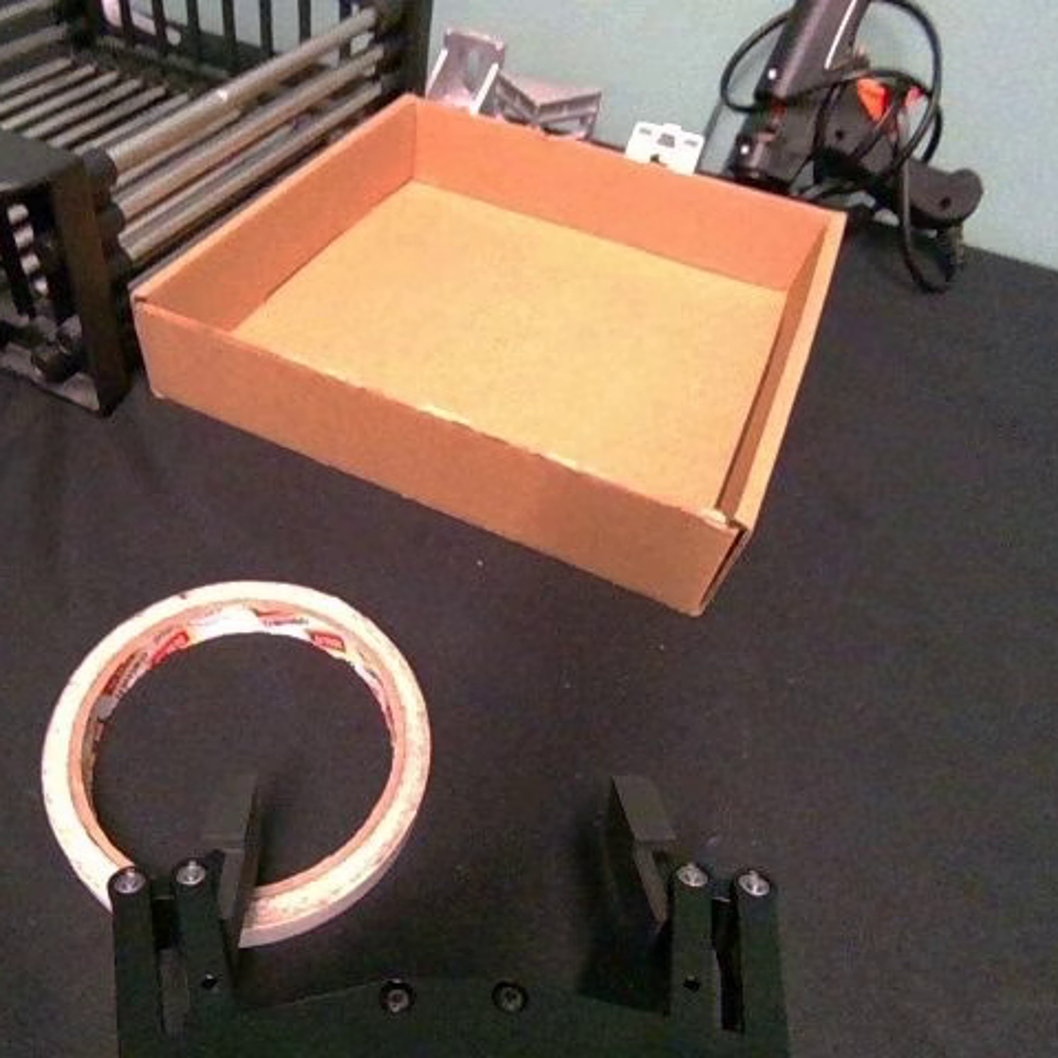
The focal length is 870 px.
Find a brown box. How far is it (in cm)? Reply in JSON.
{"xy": [523, 329], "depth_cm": 34.6}
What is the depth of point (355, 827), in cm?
20.6
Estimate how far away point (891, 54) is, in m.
0.39
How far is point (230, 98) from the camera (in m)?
0.30
